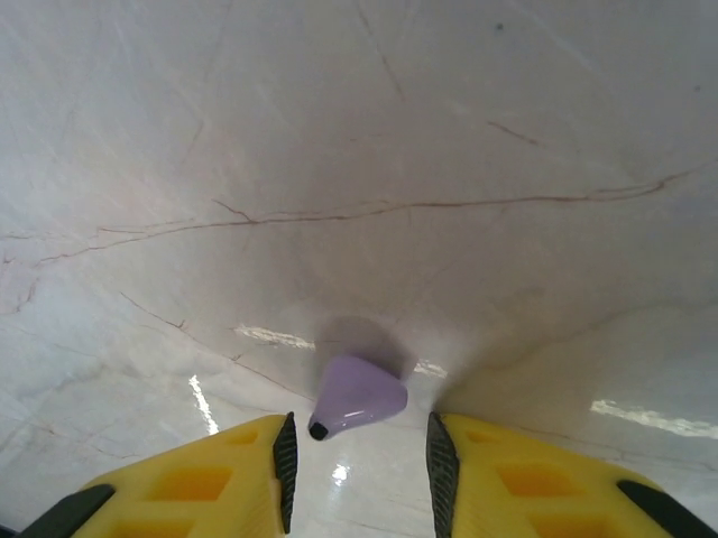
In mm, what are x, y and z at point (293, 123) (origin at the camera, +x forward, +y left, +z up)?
(64, 9, 21)

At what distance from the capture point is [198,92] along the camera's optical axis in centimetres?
6.6

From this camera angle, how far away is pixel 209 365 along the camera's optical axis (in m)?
0.106

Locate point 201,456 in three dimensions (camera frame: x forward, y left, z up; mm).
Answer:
(71, 25, -30)

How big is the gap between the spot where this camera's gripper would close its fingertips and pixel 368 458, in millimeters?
17

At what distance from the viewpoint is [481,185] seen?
6.0 centimetres

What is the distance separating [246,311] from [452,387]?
0.043m

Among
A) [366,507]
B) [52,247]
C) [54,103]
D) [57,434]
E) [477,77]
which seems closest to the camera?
[477,77]

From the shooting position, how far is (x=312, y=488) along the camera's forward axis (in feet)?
0.405

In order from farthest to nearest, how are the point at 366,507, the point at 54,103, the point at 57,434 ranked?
1. the point at 57,434
2. the point at 366,507
3. the point at 54,103

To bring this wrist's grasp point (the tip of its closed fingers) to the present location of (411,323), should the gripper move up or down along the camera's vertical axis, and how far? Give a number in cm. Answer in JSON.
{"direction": "up", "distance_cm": 2.6}

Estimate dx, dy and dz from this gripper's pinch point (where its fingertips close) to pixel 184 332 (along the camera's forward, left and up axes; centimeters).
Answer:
(0.9, 4.0, 2.1)

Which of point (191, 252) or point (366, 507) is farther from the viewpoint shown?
point (366, 507)

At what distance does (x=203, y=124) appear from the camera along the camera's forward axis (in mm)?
69

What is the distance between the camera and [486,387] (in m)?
0.081

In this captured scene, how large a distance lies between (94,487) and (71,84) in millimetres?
63

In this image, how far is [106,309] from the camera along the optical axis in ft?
0.350

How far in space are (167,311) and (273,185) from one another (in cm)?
4.6

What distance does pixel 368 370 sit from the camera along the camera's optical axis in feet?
0.270

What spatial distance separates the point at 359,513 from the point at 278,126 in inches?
4.25

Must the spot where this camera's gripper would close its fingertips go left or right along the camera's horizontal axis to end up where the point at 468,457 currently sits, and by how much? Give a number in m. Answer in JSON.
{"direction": "right", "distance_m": 0.016}

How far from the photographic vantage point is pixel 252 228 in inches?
3.04

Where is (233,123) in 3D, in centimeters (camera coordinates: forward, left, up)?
(6.7, 1.8, 2.2)

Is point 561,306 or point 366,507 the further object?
point 366,507

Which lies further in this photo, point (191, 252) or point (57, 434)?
point (57, 434)

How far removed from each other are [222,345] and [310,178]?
0.050 meters

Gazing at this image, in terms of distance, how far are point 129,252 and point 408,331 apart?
6.0cm
